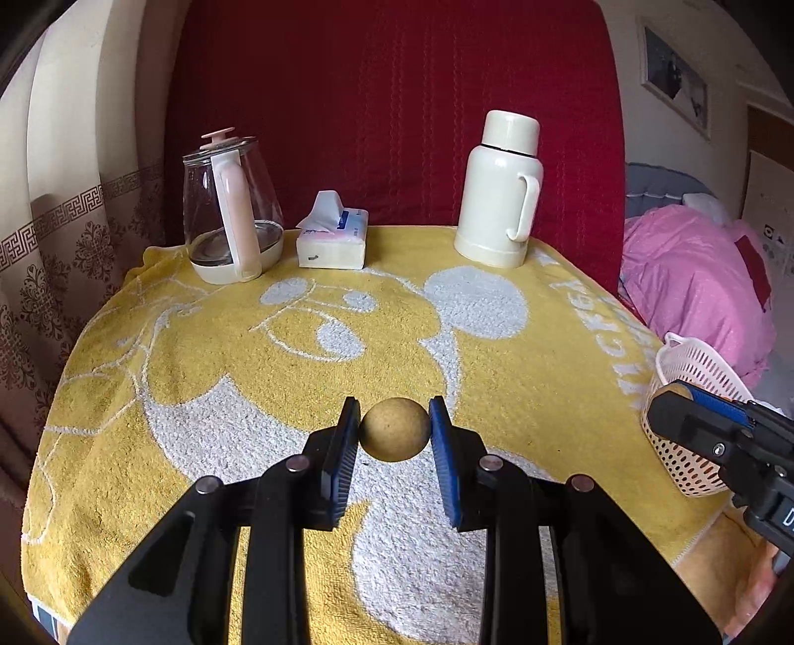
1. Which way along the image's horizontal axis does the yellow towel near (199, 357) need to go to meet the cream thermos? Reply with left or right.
right
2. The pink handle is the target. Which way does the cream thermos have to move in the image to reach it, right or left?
left
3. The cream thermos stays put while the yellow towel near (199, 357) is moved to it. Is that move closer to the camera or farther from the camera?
farther
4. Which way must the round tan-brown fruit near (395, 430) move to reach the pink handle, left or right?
left
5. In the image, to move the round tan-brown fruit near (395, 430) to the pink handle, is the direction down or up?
up
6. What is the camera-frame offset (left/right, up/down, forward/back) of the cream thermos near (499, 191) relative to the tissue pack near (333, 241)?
right: 9.1 inches, up: 3.2 inches and forward: 0.1 inches
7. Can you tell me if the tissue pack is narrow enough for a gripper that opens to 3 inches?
no
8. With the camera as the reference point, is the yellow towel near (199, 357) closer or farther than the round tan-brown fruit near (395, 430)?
farther
